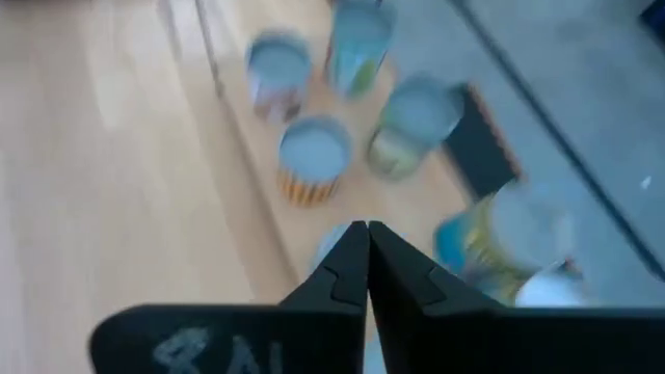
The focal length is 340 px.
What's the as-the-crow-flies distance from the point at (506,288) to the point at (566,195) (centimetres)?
approximately 155.5 cm
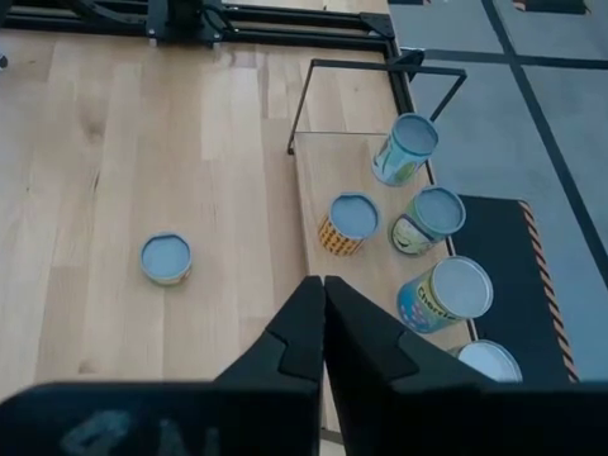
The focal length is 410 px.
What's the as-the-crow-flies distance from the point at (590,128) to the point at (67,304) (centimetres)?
approximately 245.3 cm
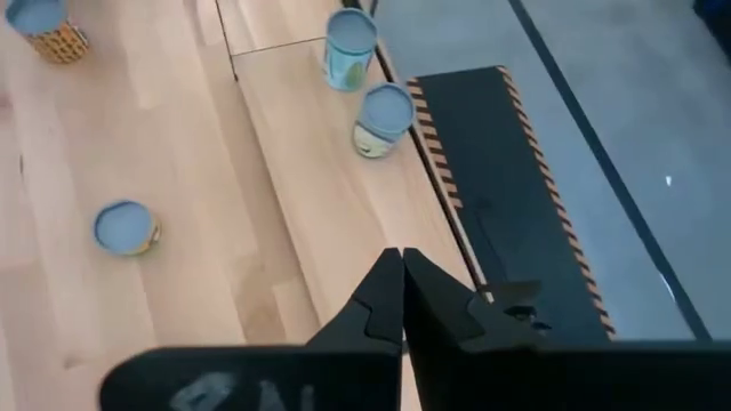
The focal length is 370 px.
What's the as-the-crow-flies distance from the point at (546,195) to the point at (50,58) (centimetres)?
approximately 161.1 cm
